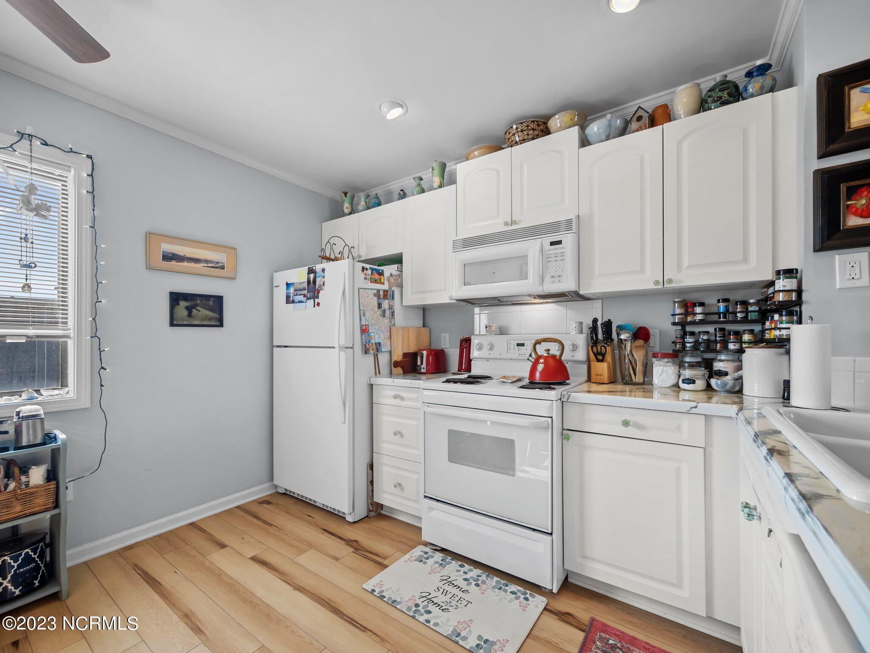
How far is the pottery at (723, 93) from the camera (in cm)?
168.1
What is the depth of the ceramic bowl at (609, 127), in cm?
191.3
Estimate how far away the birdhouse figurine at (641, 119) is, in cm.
179.2
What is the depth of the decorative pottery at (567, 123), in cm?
203.1
